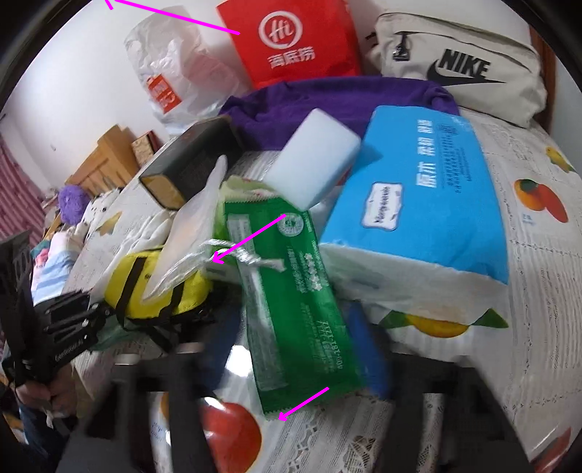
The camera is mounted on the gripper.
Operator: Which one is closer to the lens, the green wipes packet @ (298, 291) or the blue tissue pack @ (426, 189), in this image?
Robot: the blue tissue pack
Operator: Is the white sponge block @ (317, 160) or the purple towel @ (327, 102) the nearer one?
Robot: the white sponge block
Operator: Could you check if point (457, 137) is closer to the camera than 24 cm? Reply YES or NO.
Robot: YES
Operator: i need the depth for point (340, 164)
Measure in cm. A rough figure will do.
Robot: 11 cm
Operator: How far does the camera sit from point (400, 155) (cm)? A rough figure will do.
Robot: 11 cm
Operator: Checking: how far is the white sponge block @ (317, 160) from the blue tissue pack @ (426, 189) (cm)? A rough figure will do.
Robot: 6 cm
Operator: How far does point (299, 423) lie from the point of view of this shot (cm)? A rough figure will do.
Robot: 9 cm
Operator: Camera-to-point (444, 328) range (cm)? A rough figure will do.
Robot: 10 cm
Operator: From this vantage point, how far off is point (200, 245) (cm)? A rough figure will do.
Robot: 11 cm
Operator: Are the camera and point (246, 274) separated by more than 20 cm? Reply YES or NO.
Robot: NO
